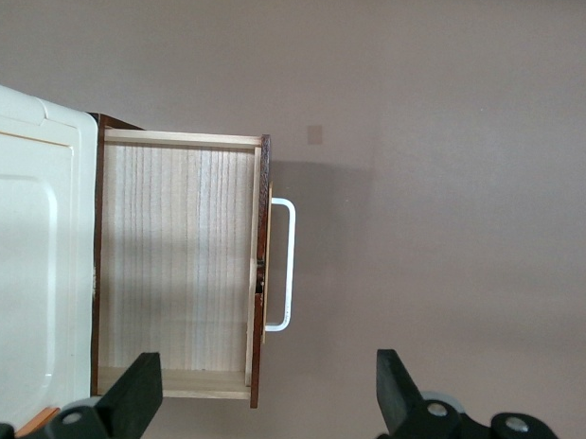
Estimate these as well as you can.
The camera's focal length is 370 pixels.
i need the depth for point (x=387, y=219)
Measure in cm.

57.2cm

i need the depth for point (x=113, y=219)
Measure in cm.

45.2cm

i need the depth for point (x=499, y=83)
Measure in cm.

54.5cm

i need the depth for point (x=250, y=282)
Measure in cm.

44.8cm

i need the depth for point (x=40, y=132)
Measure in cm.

32.0cm

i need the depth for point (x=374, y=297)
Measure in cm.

58.4cm

